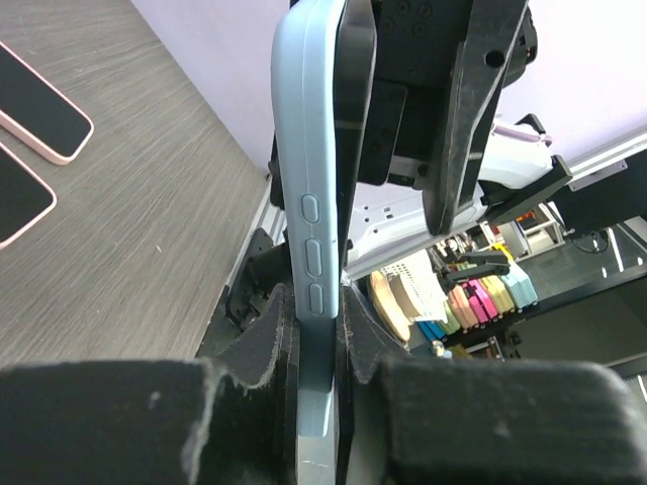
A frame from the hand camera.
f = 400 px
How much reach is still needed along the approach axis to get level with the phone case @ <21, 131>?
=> Something like 210 millimeters.
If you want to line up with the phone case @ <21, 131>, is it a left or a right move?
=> Looks like left.
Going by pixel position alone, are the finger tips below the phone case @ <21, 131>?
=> Yes.
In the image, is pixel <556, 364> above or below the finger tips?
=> Pixel <556, 364> appears below the finger tips in the image.
